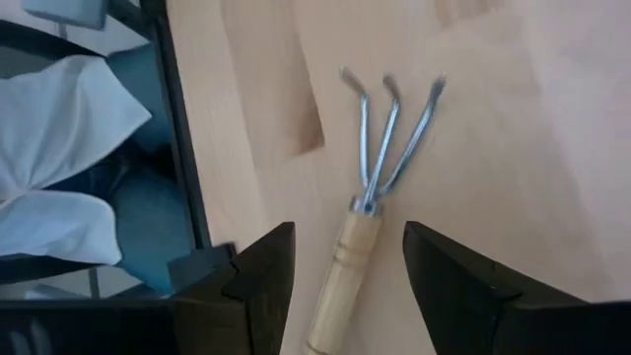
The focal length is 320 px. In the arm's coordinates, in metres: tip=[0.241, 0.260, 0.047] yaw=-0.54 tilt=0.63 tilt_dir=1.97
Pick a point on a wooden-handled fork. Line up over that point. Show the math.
Wooden-handled fork: at (356, 237)
Going straight down, the gripper lands at: (391, 218)
Gap right in the picture ≈ -0.014 m
Gap up in the picture ≈ -0.008 m
Picture right, in the arm's axes = (cos(yaw), sin(yaw)) = (cos(-0.54), sin(-0.54)) = (0.858, -0.514)
Picture up, in the arm's axes = (-sin(yaw), cos(yaw)) = (0.514, 0.858)
Move = gap right × picture right + gap up × picture up = -0.014 × (0.858, -0.514) + (-0.008) × (0.514, 0.858) = (-0.016, 0.000) m
Target = tip + move = (0.241, 0.260) + (-0.016, 0.000) = (0.225, 0.260) m
Distance to move = √((-0.016)² + 0.000²) = 0.016 m
Already lined up (within 0.02 m)? 0.016 < 0.02, so yes
